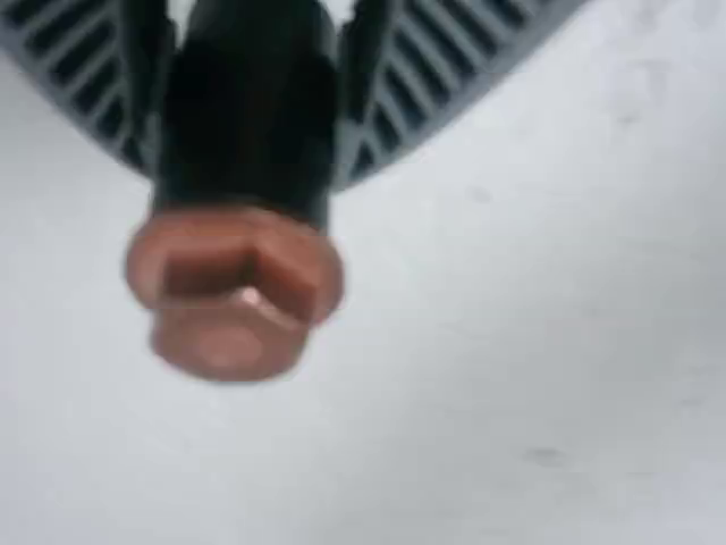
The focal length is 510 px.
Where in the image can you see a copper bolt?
[233, 288]

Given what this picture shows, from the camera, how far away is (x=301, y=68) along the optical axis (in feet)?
0.380

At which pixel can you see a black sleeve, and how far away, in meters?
[245, 124], 0.103 meters

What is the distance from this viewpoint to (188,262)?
9.6cm

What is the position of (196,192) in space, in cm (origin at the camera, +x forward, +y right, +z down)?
(9.5, -2.9, -1.3)

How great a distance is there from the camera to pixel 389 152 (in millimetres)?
116

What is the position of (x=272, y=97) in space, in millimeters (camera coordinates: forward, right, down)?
(108, -18, -35)

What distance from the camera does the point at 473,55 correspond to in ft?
0.311

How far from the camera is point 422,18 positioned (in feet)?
0.303

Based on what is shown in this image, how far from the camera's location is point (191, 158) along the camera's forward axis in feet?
0.328

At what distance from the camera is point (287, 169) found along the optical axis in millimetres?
101

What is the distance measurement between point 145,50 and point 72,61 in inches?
0.55

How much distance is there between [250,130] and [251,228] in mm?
22

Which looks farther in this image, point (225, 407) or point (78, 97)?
point (225, 407)

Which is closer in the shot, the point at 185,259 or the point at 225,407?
the point at 185,259

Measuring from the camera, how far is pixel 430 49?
0.314 ft

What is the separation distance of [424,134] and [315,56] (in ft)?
0.110
